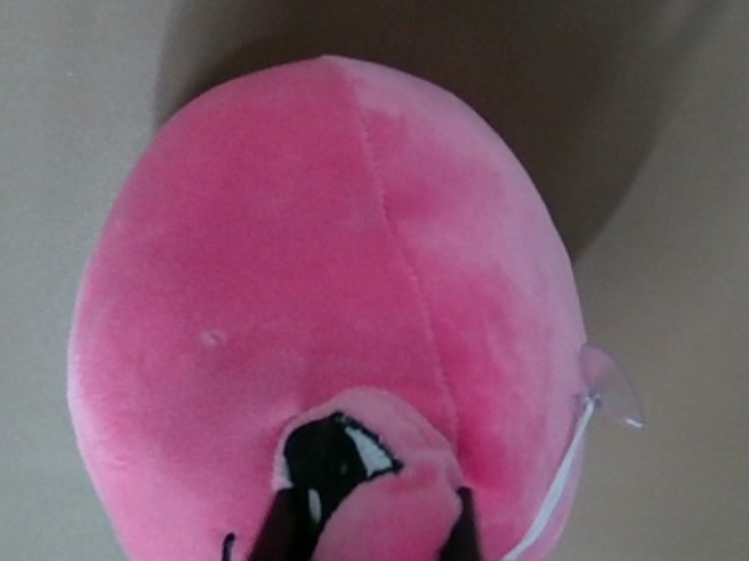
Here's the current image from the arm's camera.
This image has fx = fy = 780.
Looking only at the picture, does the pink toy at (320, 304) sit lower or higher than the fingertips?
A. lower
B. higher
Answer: B. higher
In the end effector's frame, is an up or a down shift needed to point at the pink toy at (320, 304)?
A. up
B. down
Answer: A. up
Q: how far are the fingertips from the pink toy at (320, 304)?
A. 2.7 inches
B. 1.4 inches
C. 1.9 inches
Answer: C. 1.9 inches
